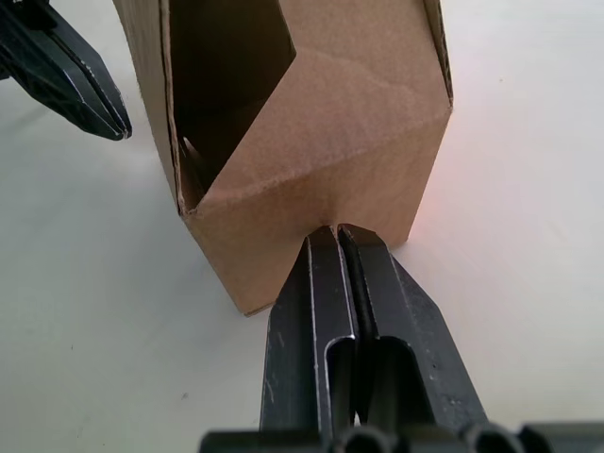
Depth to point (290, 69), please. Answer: I'd estimate 8.2 cm.
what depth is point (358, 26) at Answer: Approximately 8.7 cm.
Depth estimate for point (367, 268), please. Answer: Point (367, 268) sits about 7.4 cm away.
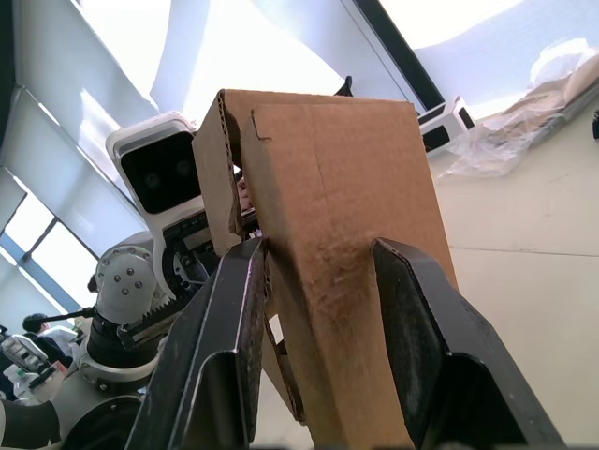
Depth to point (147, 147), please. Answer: I'd estimate 18.2 cm.
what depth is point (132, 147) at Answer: Approximately 17.9 cm.
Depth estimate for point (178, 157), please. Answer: Point (178, 157) sits about 18.9 cm away.
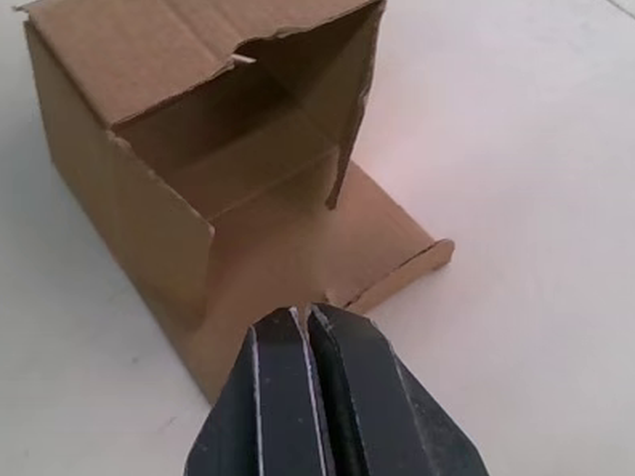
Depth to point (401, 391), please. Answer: I'd estimate 6.9 cm.
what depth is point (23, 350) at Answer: Approximately 20.4 cm.
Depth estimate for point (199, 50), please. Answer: Point (199, 50) sits about 18.8 cm away.
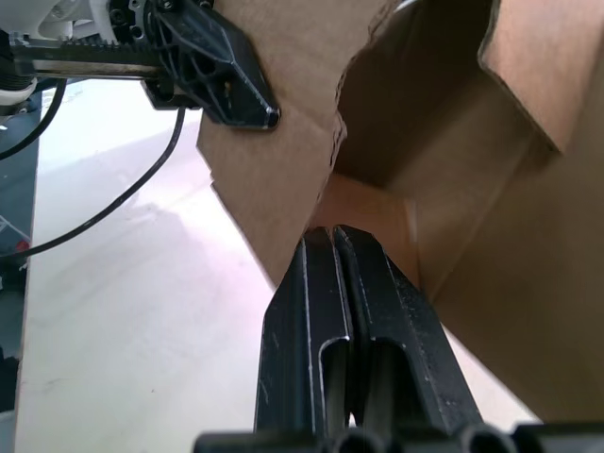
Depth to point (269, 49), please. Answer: I'd estimate 10.6 cm.
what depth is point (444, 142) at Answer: Approximately 12.5 cm.
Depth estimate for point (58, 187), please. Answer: Point (58, 187) sits about 36.2 cm away.
